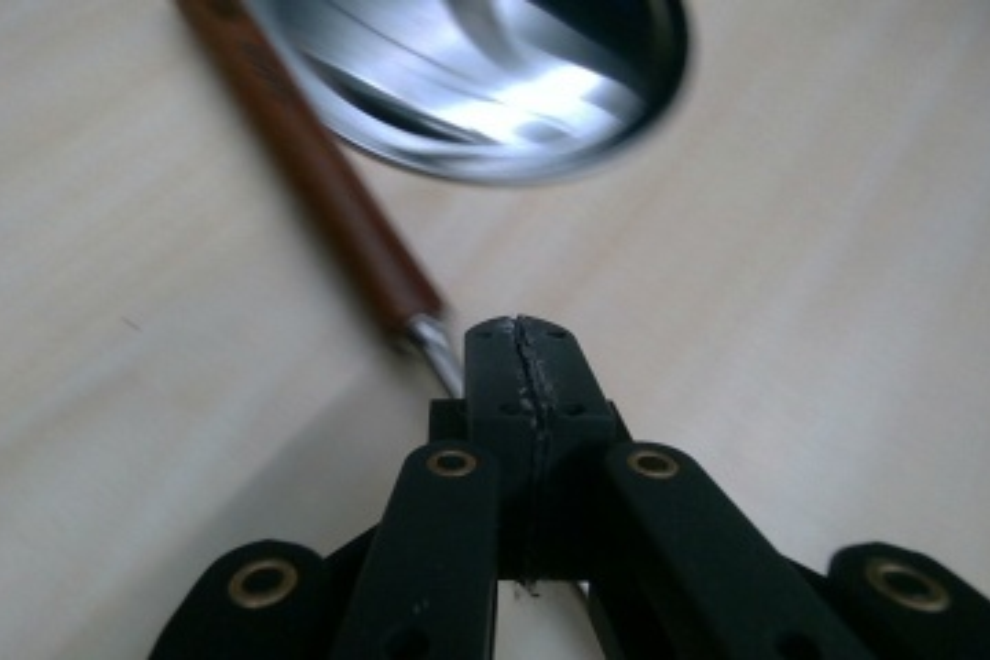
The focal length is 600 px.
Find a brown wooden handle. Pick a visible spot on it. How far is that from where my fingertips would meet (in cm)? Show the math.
Where the fingertips would meet: at (513, 369), depth ≈ 11.4 cm
Brown wooden handle: at (394, 284), depth ≈ 14.2 cm
Ahead = object depth − fingertip depth = 14.2 − 11.4 = 2.8 cm
Right of the fingertips ≈ -2.6 cm
Down from the fingertips ≈ -1.8 cm
Distance = √(ahead² + right² + down²) = √(2.8² + (-2.6)² + (-1.8)²) = 4.2 cm
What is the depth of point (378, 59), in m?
0.180
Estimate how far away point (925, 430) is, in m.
0.163
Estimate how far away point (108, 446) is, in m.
0.133
